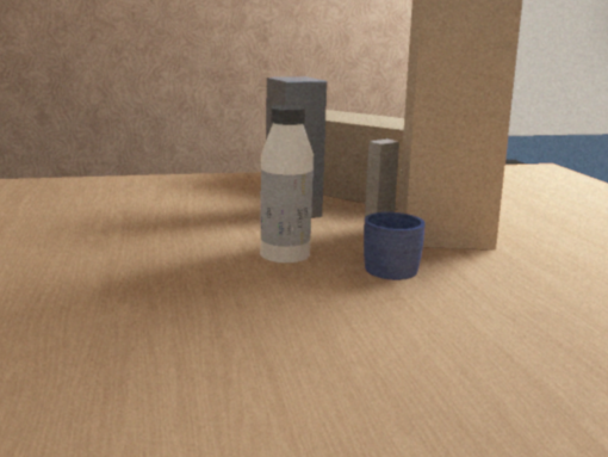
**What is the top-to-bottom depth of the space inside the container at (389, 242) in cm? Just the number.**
3.9

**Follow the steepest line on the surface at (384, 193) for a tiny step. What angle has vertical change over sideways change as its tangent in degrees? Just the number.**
90

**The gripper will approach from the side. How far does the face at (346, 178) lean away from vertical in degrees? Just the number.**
0

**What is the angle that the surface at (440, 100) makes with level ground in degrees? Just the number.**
90

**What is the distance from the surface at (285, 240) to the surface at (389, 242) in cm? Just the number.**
9.2

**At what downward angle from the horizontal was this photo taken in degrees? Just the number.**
18

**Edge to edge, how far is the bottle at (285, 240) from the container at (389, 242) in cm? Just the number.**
5.0

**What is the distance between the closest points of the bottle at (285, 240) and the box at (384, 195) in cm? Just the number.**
8.4

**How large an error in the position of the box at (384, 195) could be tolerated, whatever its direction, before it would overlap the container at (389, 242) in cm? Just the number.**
6.6

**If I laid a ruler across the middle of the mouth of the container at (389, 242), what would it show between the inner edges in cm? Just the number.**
4.5

